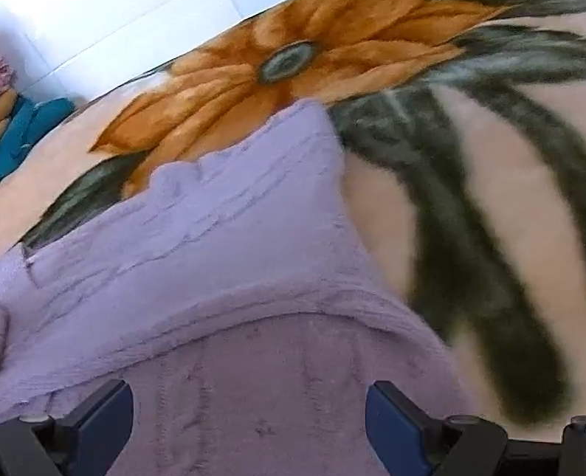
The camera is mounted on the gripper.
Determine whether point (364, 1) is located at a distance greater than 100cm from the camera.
No.
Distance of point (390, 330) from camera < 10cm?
No.
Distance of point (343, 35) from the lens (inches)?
23.2in.
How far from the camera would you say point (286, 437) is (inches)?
7.9in.
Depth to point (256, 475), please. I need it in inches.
7.6in.
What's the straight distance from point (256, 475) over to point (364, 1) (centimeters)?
57.4cm.
